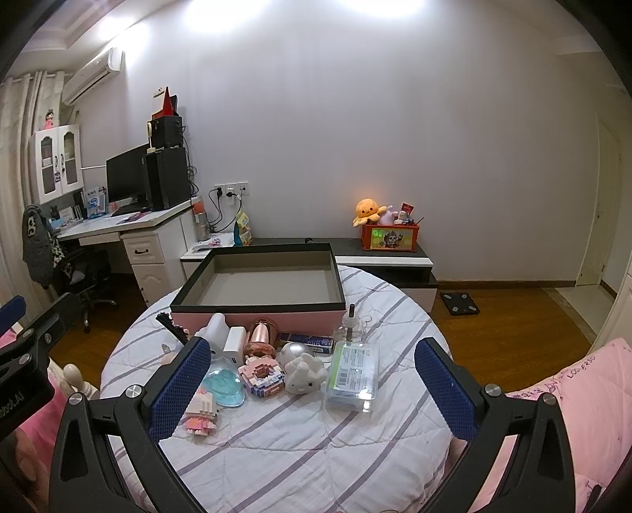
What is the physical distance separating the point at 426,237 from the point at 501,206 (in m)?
0.696

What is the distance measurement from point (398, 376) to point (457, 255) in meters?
1.657

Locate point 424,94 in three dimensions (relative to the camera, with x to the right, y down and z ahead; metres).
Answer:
(0.711, -1.112, 1.118)

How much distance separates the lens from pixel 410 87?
3.635 ft

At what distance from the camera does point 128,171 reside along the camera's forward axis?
129.5cm

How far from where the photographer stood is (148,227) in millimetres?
1093

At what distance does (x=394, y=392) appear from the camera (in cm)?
26.2

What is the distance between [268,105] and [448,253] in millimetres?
1600

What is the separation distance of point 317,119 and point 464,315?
159.9 centimetres

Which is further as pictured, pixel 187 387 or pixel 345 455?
pixel 345 455

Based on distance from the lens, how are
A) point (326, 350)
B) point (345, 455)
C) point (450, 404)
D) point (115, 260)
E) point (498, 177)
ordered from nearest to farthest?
point (450, 404)
point (345, 455)
point (326, 350)
point (498, 177)
point (115, 260)

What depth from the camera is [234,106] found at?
1.242 meters

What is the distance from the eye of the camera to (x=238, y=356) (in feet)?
0.981

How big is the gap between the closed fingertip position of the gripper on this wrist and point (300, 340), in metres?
0.224

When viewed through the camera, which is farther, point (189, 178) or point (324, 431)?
point (189, 178)

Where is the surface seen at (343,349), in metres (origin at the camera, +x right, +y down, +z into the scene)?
(0.041, 0.100, 0.298)

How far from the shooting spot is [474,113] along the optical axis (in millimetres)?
1108

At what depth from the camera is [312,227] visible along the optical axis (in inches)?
62.99

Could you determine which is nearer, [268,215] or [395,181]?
[395,181]

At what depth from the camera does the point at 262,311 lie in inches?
13.61

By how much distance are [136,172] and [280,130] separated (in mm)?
1061

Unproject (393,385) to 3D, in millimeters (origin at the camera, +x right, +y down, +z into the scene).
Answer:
(104, 145, 273)

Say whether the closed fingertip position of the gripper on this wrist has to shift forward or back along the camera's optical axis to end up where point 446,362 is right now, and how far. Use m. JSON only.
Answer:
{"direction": "back", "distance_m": 0.048}

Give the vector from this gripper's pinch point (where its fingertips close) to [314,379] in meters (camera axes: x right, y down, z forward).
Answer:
(0.002, 0.090, 0.136)

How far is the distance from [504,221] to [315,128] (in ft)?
5.087

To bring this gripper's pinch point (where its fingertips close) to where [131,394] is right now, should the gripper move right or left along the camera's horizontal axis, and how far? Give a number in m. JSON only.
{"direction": "left", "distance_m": 0.063}

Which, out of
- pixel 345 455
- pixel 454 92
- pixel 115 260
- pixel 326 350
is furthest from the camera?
pixel 115 260
